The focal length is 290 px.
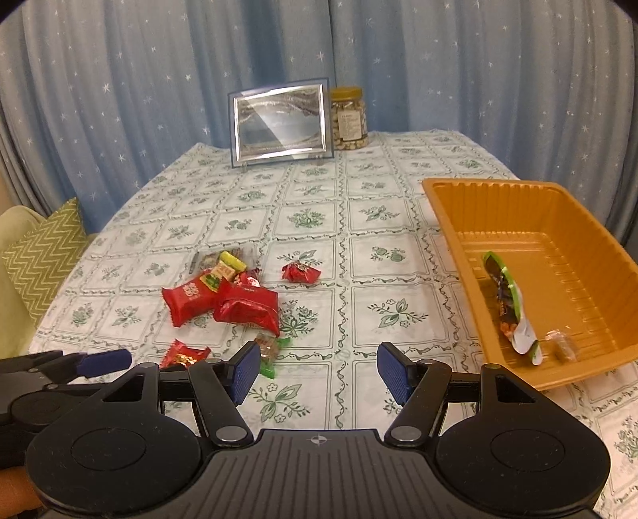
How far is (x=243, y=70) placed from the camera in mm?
660

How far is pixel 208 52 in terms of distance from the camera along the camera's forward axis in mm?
612

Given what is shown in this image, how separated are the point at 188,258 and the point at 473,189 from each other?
0.37m

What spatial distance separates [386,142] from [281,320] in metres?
0.53

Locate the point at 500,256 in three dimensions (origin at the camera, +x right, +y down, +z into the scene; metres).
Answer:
(0.211, -0.023, 0.300)

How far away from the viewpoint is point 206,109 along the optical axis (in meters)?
0.72

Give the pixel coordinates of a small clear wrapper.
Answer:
(562, 343)

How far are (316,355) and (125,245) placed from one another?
1.289 feet

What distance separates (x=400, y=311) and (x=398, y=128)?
69.2 cm

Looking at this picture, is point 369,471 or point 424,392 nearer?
point 369,471

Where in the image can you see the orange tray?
(450,223)

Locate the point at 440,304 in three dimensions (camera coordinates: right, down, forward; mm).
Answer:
(115, 26, 263)

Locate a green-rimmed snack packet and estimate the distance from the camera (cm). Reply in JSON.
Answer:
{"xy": [509, 303], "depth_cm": 21.6}

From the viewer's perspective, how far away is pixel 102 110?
2.174ft

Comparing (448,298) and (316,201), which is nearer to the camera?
(448,298)

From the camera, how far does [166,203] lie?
515mm

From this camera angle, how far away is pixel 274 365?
0.24 m

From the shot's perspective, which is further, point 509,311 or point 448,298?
point 448,298

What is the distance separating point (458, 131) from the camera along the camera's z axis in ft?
2.30

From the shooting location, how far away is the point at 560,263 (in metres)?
0.27
